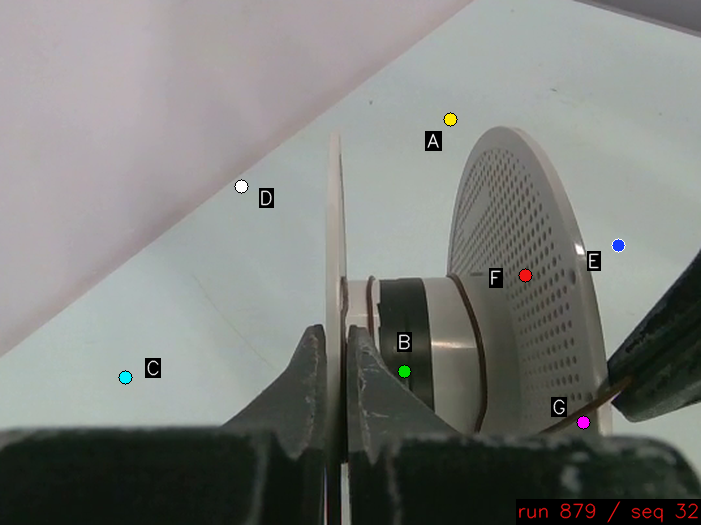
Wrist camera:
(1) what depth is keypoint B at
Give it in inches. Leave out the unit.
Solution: 6.8
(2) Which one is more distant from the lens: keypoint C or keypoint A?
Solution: keypoint A
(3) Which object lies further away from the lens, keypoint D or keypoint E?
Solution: keypoint D
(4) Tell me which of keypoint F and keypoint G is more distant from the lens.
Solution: keypoint F
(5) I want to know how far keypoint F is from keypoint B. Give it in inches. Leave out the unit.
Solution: 2.0
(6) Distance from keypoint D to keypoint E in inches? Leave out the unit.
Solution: 18.6
